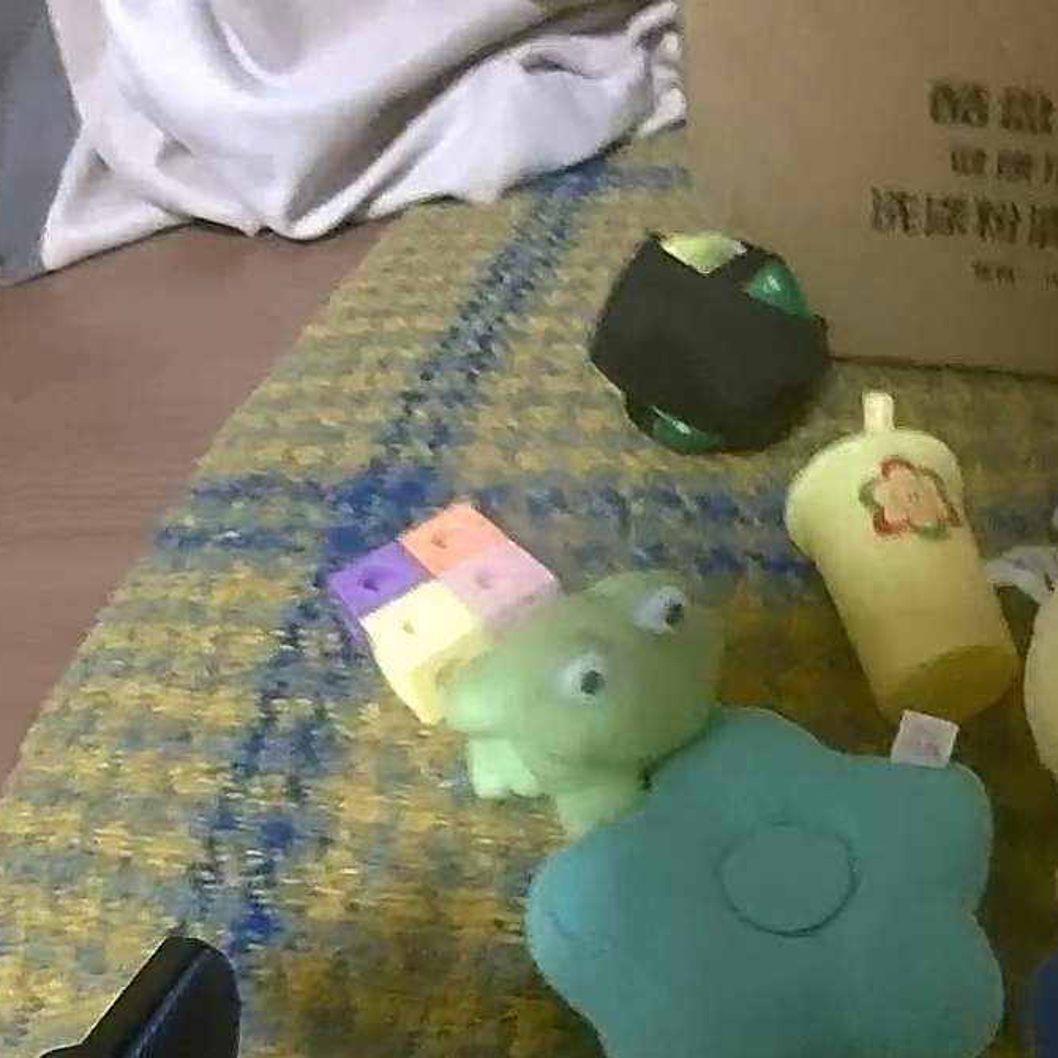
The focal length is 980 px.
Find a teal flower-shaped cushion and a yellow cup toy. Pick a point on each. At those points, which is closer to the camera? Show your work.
Teal flower-shaped cushion: pixel (772, 938), depth: about 14.6 cm
Yellow cup toy: pixel (878, 512), depth: about 19.6 cm
Depths: 14.6 < 19.6
Answer: teal flower-shaped cushion
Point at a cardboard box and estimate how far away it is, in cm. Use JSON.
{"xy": [1009, 127], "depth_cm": 22.2}
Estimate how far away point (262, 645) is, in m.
0.237
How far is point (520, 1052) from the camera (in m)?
0.160
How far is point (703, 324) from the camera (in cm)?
23.3
